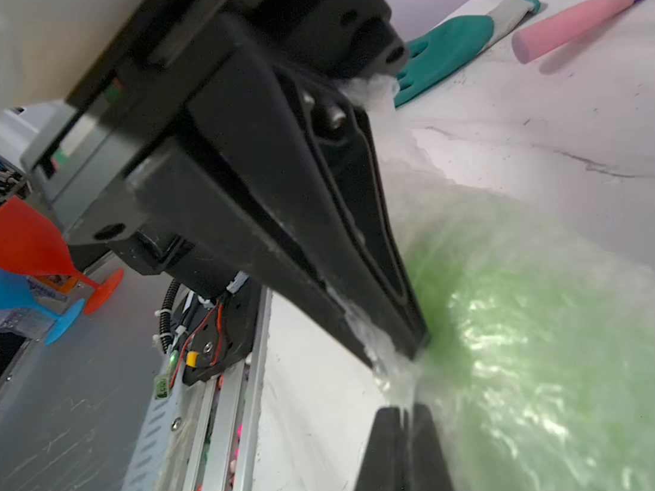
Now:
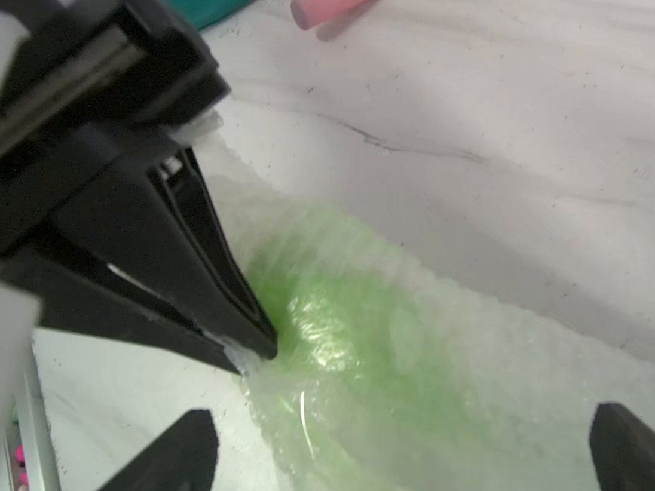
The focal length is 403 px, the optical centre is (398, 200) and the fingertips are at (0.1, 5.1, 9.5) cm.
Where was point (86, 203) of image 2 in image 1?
[216, 91]
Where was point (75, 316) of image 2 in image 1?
[205, 224]
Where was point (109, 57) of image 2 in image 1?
out of view
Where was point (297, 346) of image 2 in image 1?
[454, 354]
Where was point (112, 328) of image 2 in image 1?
[235, 251]
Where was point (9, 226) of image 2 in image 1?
[152, 112]
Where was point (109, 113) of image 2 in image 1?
[259, 24]
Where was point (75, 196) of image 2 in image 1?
[208, 82]
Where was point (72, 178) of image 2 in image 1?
[205, 61]
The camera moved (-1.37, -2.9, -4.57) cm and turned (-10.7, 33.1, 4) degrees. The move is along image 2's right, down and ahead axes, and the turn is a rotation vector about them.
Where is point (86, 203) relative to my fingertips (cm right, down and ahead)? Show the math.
Same point in image 1: (216, 91)
Lens distortion: small
Corrected for the turn = (216, 91) rotated by (10.7, -33.1, -4) degrees = (-314, -82)
Shift in x = -314 - 86 = -400 px
Pixels from centre = -314 - 398 = -712 px
Depth = (focal length · move right - pixels from centre · move ahead) / shift = (403 · (-1.37) - (-712) · (-4.57)) / (-400) = (-552.11 - 3253.84) / (-400) = -3805.95 / (-400) = 9.5 cm
Right of the camera = (x - centre x) · depth / focal length = (86 - 398) · 9.5 / 403 = -7.4 cm
Down from the camera = (y - centre y) · depth / focal length = (203 - 200) · 9.5 / 403 = 0.1 cm
Offset = (right, down, depth) - fingertips = (-7.4, 0.1, 9.5) - (0.1, 5.1, 9.5) = (-7.5, -5.0, 0.0) cm
If I closed now, would that point be between the fingertips? no
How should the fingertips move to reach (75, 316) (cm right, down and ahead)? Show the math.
Same point in image 1: (205, 224)
Lens distortion: small
Corrected for the turn = (205, 224) rotated by (10.7, -33.1, -4) degrees = (-265, 171)
Shift in x = -265 - 75 = -340 px
Pixels from centre = -265 - 398 = -663 px
Depth = (focal length · move right - pixels from centre · move ahead) / shift = (403 · (-1.37) - (-663) · (-4.57)) / (-340) = (-552.11 - 3029.91) / (-340) = -3582.02 / (-340) = 10.5 cm
Right of the camera ≈ -8.4 cm
Down from the camera ≈ 2.8 cm
Offset = (right, down, depth) - fingertips = (-8.4, 2.8, 10.5) - (0.1, 5.1, 9.5) = (-8.5, -2.3, 1.0) cm
If I closed now, would that point be between the fingertips? no
